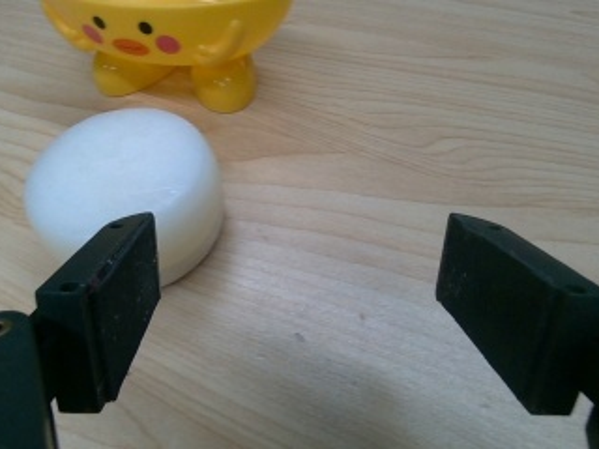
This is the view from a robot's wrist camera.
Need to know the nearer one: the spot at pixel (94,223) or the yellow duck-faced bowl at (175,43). The spot at pixel (94,223)
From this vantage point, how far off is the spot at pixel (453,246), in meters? 0.091 meters
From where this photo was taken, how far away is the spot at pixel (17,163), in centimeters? 17.8 centimeters
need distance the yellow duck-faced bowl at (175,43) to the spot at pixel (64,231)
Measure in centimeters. 8.9 centimeters
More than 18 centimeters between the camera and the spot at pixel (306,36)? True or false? True
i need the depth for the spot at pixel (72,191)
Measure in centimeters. 12.1 centimeters
